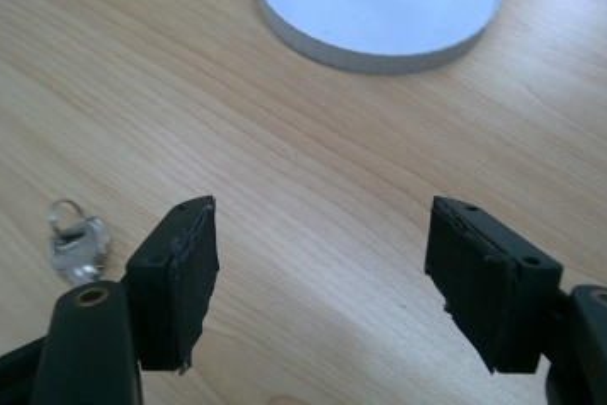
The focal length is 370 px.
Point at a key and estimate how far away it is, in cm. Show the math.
Position in the image: (77, 244)
Opposite edges: (50, 242), (109, 242)
Apparent size = 109 - 50 = 59 px
Physical size ≈ 2.6 cm
Distance from the camera = focal length * physical size / apparent size = 370 * 2.6 / 59 = 16.3 cm
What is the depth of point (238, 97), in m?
0.22
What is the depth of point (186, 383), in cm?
15.5
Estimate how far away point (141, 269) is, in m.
0.07
